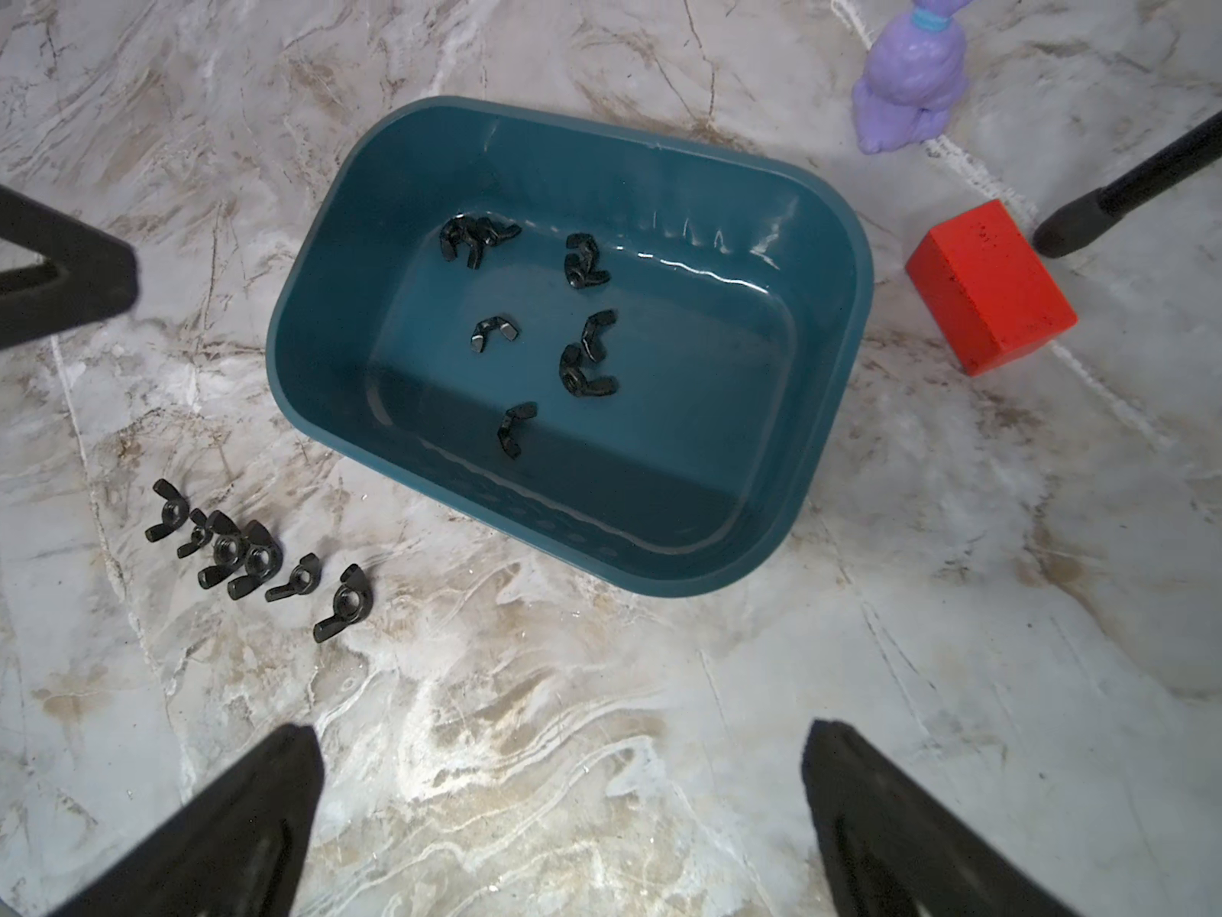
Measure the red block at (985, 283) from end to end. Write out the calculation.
Actual size ≈ 6.0 cm
Endpoints: (948, 220), (1027, 354)
Size in the image = √((1027 - 948)² + (354 - 220)²) = 156 px
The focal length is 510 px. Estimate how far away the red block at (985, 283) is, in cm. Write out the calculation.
Depth = focal length · actual size / size in the image = 510 · 6.0 / 156 = 19.6 cm
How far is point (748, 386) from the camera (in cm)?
24.7
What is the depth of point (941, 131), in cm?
24.4
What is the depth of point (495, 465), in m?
0.269
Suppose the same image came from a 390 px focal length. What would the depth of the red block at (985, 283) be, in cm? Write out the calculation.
Depth = focal length · actual size / size in the image = 390 · 6.0 / 156 = 15.0 cm
